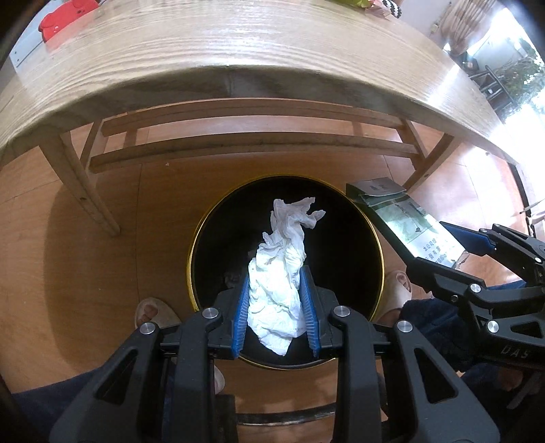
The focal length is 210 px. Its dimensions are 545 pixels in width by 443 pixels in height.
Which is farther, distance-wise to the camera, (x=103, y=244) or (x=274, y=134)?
(x=103, y=244)

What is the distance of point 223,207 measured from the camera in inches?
9.63

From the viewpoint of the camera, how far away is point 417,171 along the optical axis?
409 millimetres

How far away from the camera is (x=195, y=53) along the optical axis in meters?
0.063

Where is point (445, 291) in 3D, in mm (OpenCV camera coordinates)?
(94, 38, 80)

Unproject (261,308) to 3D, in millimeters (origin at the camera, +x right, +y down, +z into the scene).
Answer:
(-7, 48, 108)

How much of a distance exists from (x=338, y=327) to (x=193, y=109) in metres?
0.368

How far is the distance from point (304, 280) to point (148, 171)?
551 mm

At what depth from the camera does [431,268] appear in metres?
0.094

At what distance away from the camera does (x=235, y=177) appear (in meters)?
0.529

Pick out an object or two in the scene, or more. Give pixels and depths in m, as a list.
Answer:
- crumpled white tissue [282,272]: 0.113 m

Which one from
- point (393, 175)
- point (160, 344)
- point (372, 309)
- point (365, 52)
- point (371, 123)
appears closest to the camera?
point (160, 344)

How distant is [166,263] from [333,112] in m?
0.488

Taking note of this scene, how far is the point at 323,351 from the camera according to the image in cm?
6.5

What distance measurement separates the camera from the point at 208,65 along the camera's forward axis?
0.061 meters

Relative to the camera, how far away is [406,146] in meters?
0.383

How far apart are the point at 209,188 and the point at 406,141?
51.9 cm

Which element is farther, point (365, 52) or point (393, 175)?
point (393, 175)
